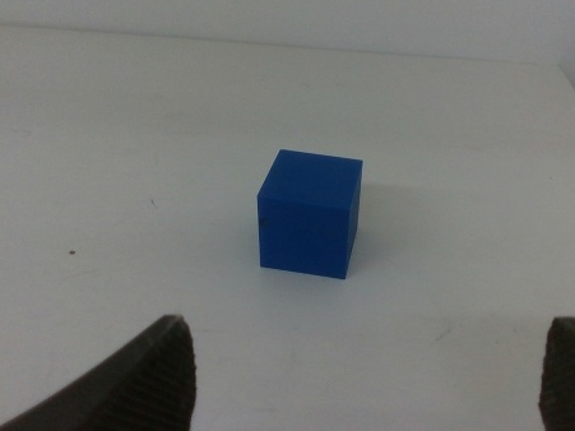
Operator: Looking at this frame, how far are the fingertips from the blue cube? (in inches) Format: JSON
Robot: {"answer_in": 7.2}
